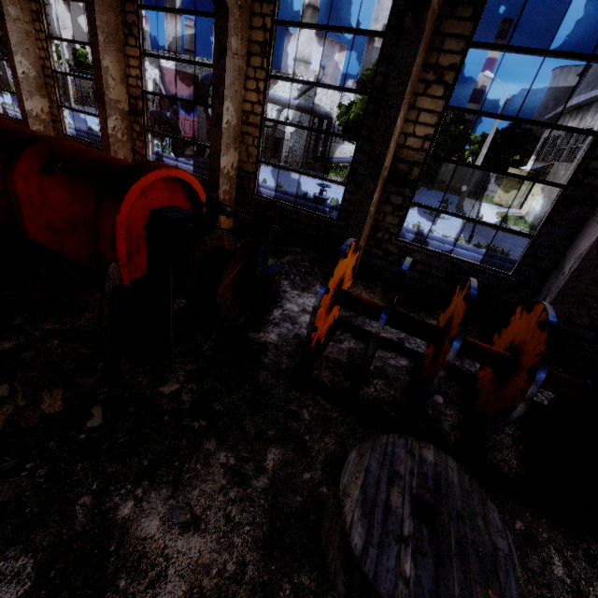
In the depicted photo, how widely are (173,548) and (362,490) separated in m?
1.82

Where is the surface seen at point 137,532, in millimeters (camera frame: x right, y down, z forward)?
(-1510, 2184, 2801)

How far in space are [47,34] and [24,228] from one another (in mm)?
8752

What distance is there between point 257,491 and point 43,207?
6913 mm

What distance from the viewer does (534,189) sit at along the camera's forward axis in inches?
1183

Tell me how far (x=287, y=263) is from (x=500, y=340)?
5.30m

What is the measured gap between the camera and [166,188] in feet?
20.2

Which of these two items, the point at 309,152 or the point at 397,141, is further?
the point at 309,152

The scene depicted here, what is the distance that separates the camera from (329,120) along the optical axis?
96.3 feet

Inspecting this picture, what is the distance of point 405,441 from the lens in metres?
3.35

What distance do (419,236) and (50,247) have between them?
424 inches

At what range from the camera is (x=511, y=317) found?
15.8ft

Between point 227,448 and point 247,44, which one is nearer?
point 227,448

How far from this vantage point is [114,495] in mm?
3010

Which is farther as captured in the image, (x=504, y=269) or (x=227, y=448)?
(x=504, y=269)

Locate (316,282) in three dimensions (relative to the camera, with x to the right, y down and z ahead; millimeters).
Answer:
(458, -434, 7930)

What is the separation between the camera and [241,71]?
7781 mm

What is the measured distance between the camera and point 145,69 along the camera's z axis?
9.32 m

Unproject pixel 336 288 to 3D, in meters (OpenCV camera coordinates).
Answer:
(0.61, -0.17, 4.84)

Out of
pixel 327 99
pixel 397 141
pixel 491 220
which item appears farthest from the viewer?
pixel 327 99

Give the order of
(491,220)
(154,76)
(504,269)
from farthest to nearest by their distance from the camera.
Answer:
(154,76), (491,220), (504,269)

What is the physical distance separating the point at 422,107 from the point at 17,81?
13849 millimetres

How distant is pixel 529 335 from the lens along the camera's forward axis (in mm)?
3961
